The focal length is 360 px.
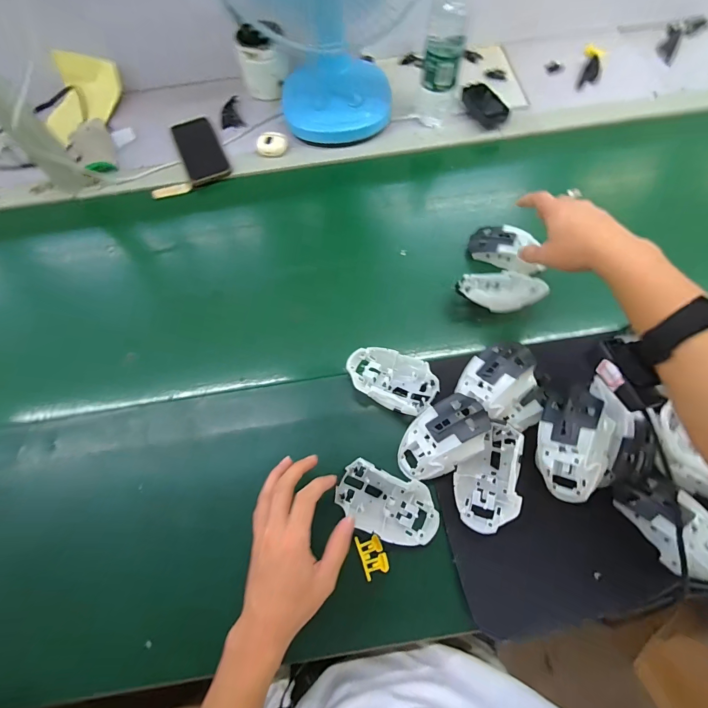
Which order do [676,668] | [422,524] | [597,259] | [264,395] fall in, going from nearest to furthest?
1. [597,259]
2. [422,524]
3. [264,395]
4. [676,668]

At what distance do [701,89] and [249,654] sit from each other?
3.628 ft

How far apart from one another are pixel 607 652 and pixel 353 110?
1320 millimetres

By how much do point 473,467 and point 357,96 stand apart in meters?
0.63

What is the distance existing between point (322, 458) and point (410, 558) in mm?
165

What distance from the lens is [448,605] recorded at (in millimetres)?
377

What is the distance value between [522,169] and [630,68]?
27.1 cm

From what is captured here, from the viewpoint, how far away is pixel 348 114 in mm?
621

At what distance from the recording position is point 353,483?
401 millimetres

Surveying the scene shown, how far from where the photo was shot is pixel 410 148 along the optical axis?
634 millimetres

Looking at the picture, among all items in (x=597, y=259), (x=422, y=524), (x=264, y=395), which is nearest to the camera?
(x=597, y=259)

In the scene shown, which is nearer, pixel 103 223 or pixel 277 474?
pixel 277 474

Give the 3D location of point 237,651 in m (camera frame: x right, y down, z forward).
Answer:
(-0.098, 0.250, 0.299)

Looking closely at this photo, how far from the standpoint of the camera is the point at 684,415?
0.28m

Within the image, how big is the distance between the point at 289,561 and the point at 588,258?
1.289 feet

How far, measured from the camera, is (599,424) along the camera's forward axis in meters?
0.37

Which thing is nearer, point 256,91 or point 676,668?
point 676,668

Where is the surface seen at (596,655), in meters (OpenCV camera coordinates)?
(0.593, 0.737, 0.869)

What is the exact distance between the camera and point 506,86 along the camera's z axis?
0.69 meters

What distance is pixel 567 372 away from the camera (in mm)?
445

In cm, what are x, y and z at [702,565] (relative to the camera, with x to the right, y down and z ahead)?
(33.3, 20.2, 33.9)

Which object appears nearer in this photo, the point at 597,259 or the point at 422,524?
the point at 597,259

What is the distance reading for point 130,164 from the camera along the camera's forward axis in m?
0.67
